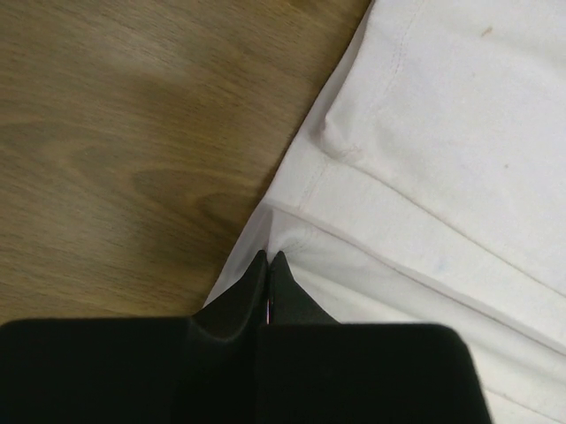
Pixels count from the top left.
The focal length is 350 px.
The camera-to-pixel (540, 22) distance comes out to 145mm.
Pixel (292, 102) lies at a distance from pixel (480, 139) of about 90mm.
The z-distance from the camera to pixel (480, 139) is 158mm.
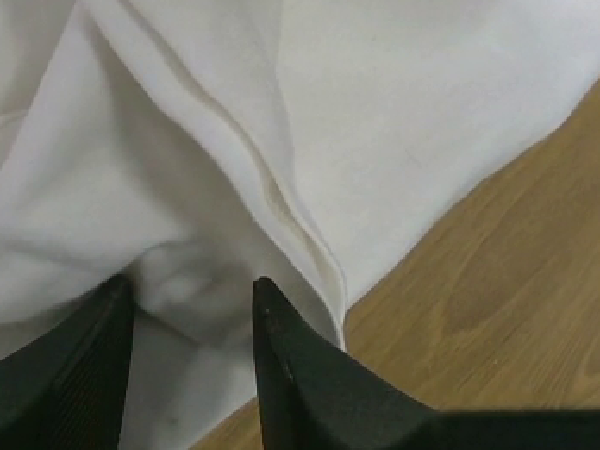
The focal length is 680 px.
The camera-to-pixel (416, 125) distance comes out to 175mm.
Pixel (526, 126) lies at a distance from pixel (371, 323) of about 70mm.
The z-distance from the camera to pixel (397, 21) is 172mm.
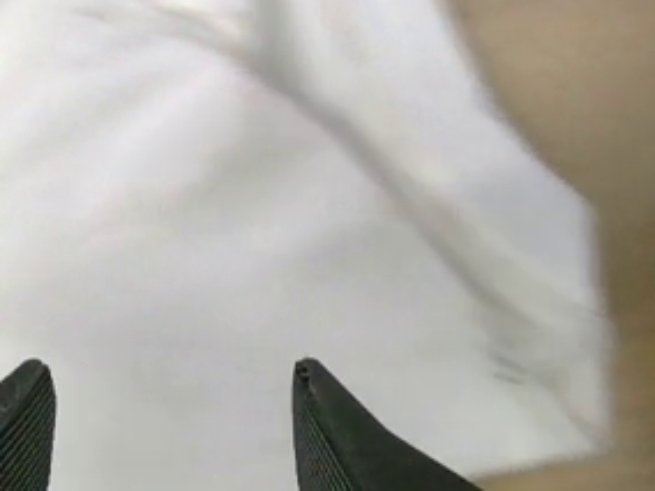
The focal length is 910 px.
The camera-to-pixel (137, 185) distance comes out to 227mm.
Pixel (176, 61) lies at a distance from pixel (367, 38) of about 47mm.
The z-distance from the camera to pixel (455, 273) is 224mm.
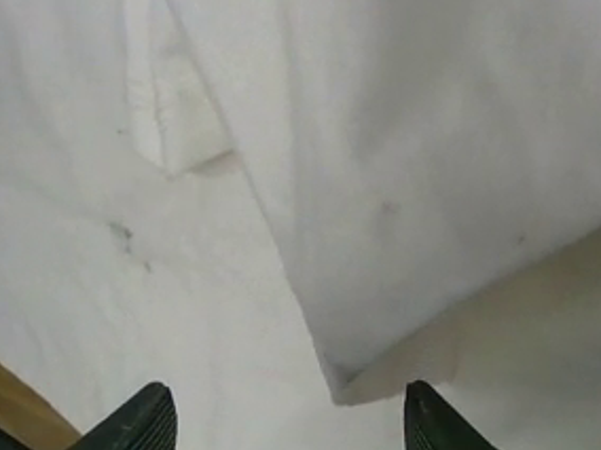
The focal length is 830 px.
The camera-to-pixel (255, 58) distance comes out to 162mm.
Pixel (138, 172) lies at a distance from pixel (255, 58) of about 110mm.
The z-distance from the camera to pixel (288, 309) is 229mm.
